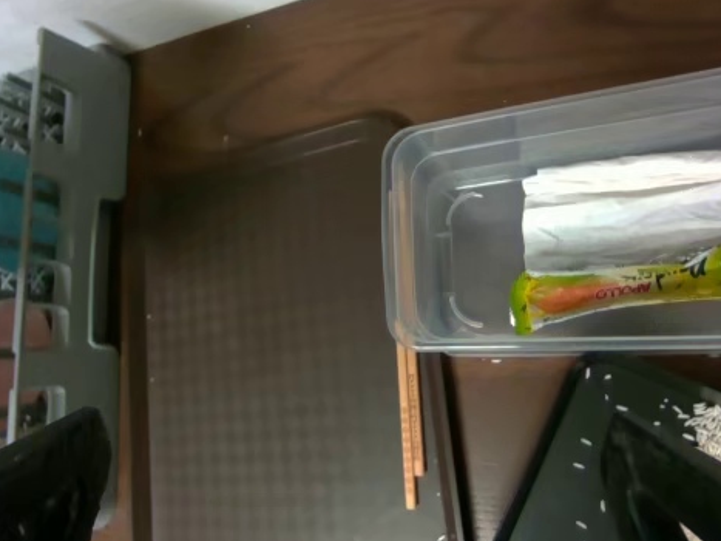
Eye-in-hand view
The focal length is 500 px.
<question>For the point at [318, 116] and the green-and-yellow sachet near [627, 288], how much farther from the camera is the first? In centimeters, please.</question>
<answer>~13.4 centimetres</answer>
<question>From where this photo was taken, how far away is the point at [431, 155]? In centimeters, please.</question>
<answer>~33.1 centimetres</answer>
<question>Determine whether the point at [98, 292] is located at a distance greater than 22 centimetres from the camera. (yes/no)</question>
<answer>Yes</answer>
